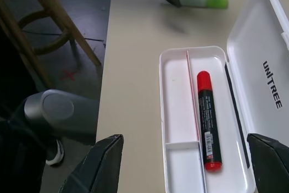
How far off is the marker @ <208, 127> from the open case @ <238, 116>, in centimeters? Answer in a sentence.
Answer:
I'd say 4 cm.
